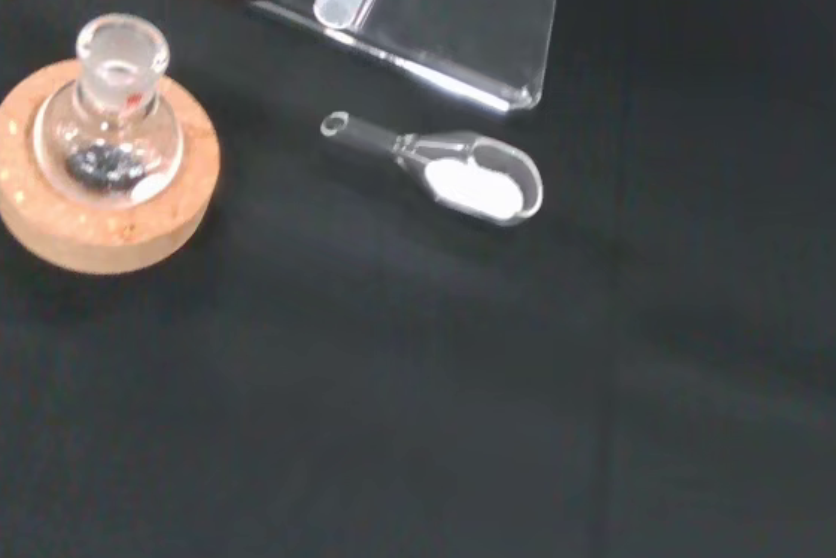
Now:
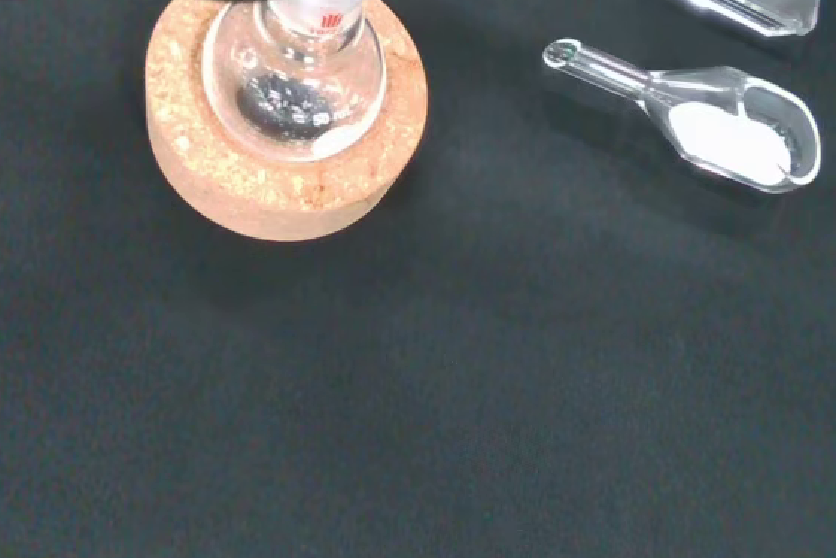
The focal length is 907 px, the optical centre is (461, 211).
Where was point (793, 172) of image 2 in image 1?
[523, 209]
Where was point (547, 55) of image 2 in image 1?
[323, 127]
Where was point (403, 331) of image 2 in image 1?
[207, 340]
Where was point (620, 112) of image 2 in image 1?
[386, 170]
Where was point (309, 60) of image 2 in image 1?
[120, 130]
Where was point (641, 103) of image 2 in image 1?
[400, 160]
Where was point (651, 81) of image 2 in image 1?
[408, 142]
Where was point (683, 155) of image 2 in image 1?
[436, 199]
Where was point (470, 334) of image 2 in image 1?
[263, 340]
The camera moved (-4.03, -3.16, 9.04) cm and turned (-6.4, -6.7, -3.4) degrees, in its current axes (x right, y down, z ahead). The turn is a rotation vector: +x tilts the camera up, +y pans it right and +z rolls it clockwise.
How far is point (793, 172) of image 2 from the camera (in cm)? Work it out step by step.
Match in image 1: (523, 209)
Lens distortion: small
Corrected for the turn = (523, 209) rotated by (6.4, 6.7, 3.4) degrees = (635, 113)
Parallax in x = 635 - 793 = -158 px
Pixels from centre = 635 - 461 = 174 px
Depth = (focal length * move right - pixels from centre * move ahead) / parallax = (907 * (-4.03) - 174 * 9.04) / (-158) = (-3655.21 - 1572.96) / (-158) = -5228.17 / (-158) = 33.1 cm
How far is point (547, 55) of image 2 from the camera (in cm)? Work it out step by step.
Match in image 1: (323, 127)
Lens distortion: small
Corrected for the turn = (323, 127) rotated by (6.4, 6.7, 3.4) degrees = (437, 20)
Parallax in x = 437 - 547 = -110 px
Pixels from centre = 437 - 461 = -24 px
Depth = (focal length * move right - pixels from centre * move ahead) / parallax = (907 * (-4.03) - (-24) * 9.04) / (-110) = (-3655.21 - (-216.96)) / (-110) = -3438.25 / (-110) = 31.3 cm
